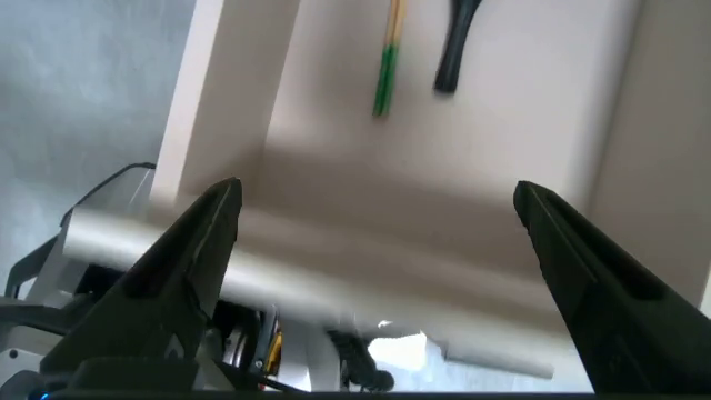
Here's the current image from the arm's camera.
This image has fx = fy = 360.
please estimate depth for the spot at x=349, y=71 14.5 inches
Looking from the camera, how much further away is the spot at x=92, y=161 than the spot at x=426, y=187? 19.2 inches
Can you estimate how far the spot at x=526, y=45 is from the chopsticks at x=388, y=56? 5.4 inches
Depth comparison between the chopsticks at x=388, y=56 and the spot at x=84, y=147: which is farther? the spot at x=84, y=147
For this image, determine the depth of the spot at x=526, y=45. 14.1 inches
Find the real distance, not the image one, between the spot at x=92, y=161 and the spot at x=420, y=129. 33.1 inches
